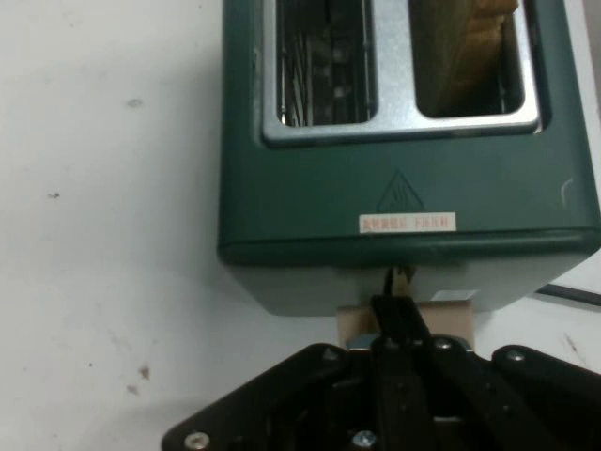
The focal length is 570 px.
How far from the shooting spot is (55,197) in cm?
38.2

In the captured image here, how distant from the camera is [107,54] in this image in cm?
40.9

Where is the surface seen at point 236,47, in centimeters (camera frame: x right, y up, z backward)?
(-2.4, 6.6, -21.2)

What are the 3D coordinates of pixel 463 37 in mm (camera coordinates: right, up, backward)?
(56, 65, -198)

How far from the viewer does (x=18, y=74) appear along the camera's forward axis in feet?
1.35

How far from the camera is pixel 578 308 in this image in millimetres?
334

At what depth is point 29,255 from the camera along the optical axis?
0.37 m

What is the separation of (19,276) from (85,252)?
4.5cm

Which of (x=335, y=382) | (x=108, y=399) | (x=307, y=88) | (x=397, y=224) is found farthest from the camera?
(x=108, y=399)

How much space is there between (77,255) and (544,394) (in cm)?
31.2

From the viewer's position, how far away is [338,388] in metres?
0.13

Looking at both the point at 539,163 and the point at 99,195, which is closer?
the point at 539,163

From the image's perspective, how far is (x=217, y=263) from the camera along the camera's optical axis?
359 millimetres

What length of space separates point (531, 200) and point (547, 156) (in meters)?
0.02

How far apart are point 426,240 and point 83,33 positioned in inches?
13.31

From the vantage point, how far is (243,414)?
0.11 metres

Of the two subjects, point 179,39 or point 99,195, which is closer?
point 99,195

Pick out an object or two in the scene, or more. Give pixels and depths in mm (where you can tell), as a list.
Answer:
- beige lever (351, 321)
- dark green two-slot toaster (405, 188): 186 mm
